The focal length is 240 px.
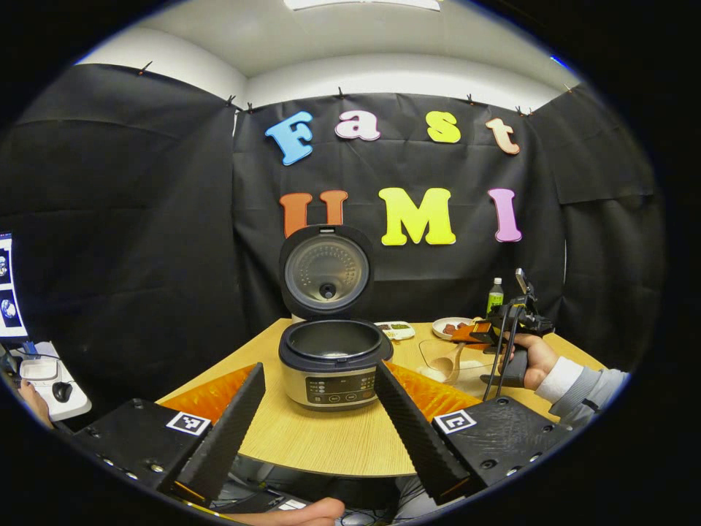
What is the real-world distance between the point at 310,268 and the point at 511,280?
99.2 cm

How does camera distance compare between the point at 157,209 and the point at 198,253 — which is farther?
the point at 198,253

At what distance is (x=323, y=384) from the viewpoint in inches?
13.49

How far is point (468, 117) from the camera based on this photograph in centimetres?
93.7

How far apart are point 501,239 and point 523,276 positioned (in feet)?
2.411

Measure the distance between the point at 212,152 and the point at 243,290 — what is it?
0.791 metres

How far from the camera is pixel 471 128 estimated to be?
93.9 centimetres

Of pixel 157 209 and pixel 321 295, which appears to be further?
pixel 157 209

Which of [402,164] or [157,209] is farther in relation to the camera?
[402,164]

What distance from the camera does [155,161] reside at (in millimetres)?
583

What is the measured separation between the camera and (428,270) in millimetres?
982

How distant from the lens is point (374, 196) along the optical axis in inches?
39.71

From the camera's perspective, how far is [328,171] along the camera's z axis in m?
1.013

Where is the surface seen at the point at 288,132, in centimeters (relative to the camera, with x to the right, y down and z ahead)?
(-30.2, -78.0, 100.6)

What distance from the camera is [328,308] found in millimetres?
520

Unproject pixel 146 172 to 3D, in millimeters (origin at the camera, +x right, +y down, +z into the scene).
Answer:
(-762, -403, 556)

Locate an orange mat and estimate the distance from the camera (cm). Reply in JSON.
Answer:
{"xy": [472, 333], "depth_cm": 34.6}

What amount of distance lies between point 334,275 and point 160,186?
79.6 cm

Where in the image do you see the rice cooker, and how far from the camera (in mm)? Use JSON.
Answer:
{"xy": [331, 365], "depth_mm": 354}
